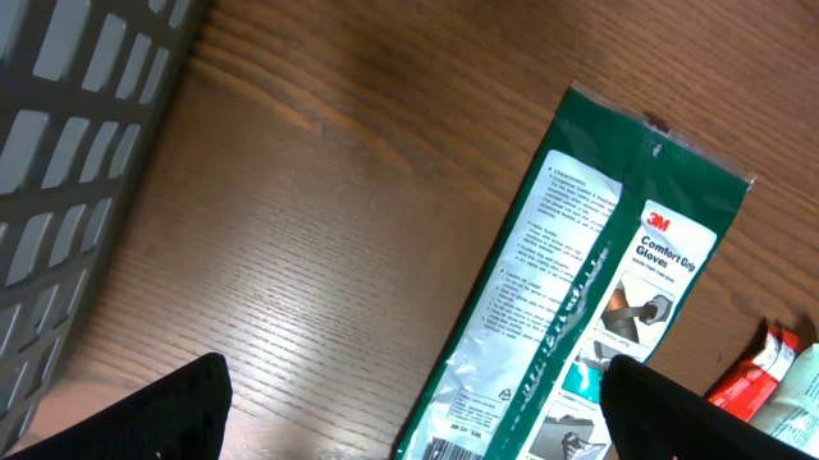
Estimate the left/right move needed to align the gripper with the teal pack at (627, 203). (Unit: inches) My estimate is 5.2 inches right.
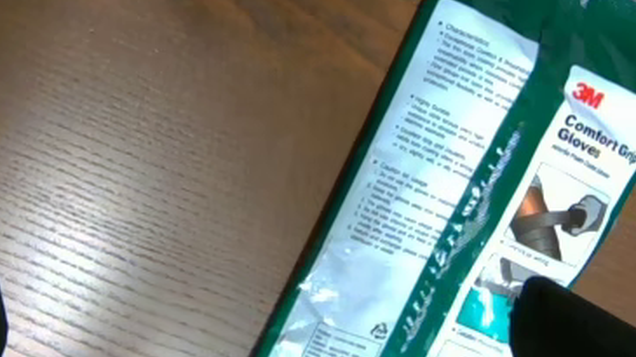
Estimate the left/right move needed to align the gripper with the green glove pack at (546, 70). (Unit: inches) My estimate is 5.2 inches right.
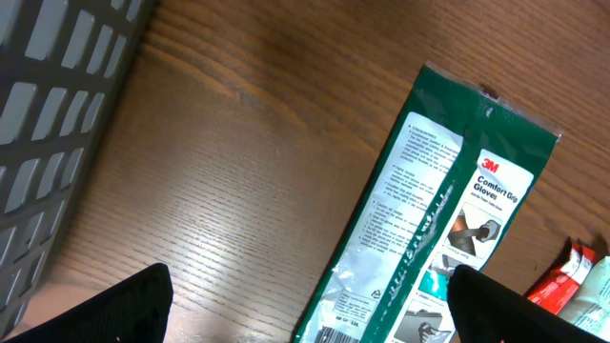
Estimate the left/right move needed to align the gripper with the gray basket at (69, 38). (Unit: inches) My estimate is 4.1 inches left.
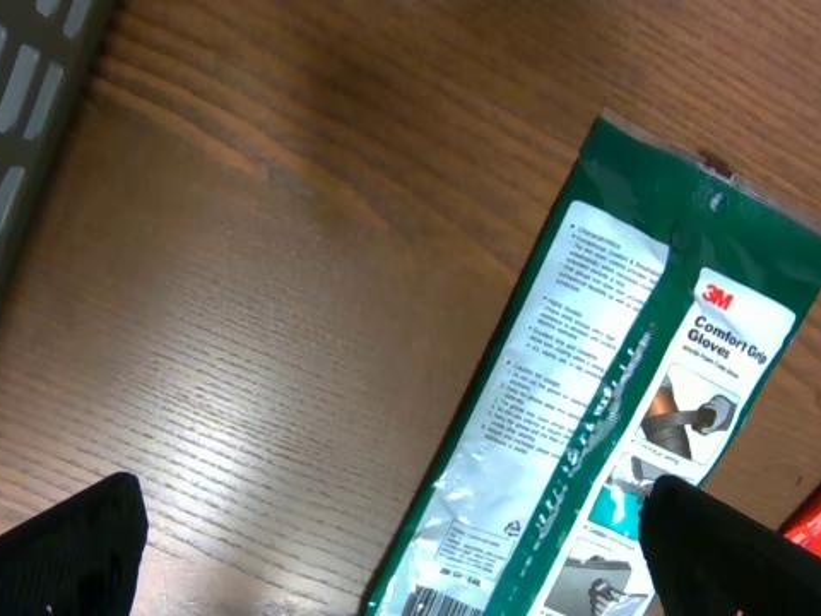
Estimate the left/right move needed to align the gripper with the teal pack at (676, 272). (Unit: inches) My estimate is 5.2 inches right.
